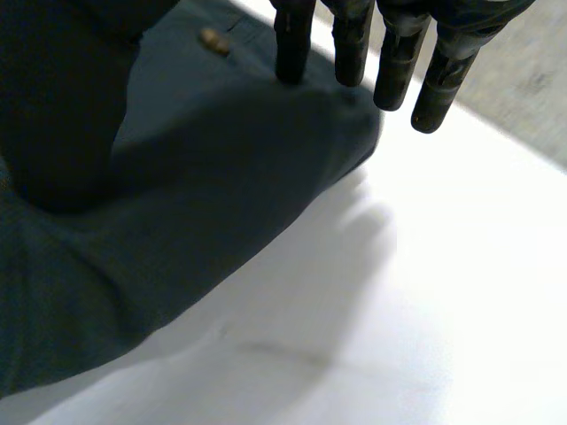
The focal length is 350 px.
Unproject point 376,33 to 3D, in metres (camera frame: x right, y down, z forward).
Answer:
(0.156, -0.288, 0.566)

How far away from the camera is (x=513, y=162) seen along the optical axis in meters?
0.328

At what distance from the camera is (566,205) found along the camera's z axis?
0.951 feet

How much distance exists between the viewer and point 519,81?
466 mm

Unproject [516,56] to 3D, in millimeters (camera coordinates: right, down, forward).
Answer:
(315, -205, 460)

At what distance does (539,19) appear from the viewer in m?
0.435

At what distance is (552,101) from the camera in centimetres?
45.2

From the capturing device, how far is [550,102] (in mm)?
453

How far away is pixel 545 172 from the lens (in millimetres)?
338

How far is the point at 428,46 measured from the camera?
523mm

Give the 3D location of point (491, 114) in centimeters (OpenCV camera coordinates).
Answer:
(30.5, -13.7, 50.0)

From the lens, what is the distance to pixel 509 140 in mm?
358
